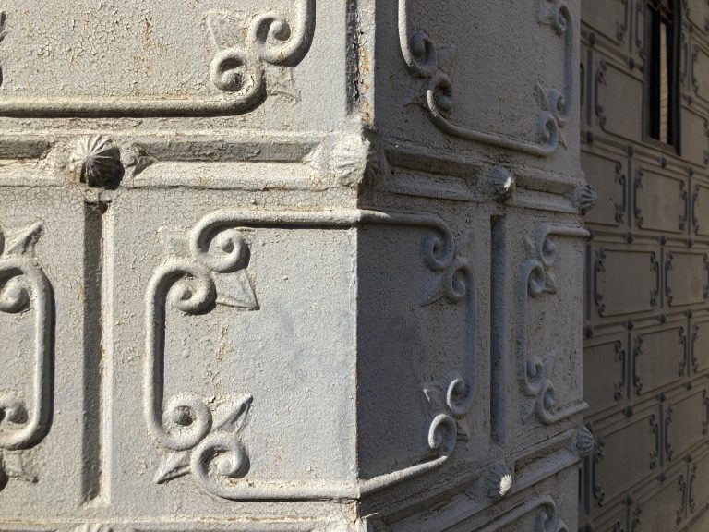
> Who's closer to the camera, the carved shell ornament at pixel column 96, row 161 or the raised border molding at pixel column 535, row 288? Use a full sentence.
For the carved shell ornament at pixel column 96, row 161 versus the raised border molding at pixel column 535, row 288, closer to the camera is the carved shell ornament.
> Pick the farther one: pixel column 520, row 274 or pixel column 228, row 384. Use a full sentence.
Of the two, pixel column 520, row 274 and pixel column 228, row 384, the farther is pixel column 520, row 274.
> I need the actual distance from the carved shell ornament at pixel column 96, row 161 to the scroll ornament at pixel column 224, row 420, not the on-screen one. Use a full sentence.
Going straight from the carved shell ornament at pixel column 96, row 161 to the scroll ornament at pixel column 224, row 420 covers 29.2 centimetres.
